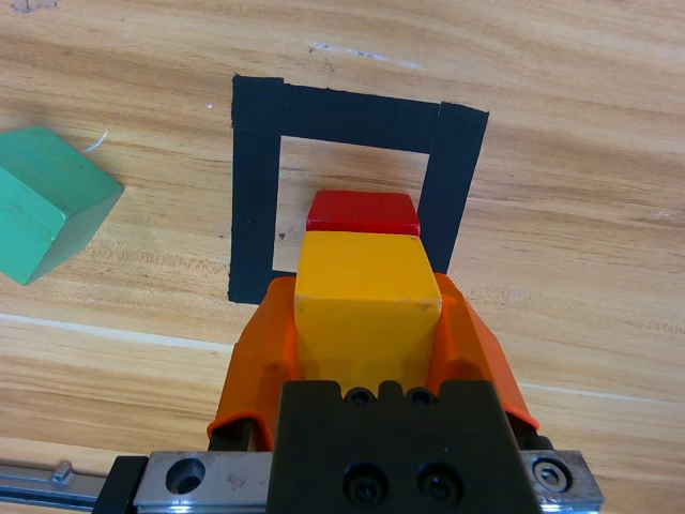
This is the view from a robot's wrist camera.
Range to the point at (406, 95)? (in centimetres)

Close to 16.6cm.

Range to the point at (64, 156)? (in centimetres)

Close to 17.0cm.

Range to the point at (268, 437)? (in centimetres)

Close to 9.1cm.

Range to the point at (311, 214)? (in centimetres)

Close to 15.1cm.

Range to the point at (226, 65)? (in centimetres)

Close to 16.4cm.

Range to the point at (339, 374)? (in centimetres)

Close to 12.4cm.

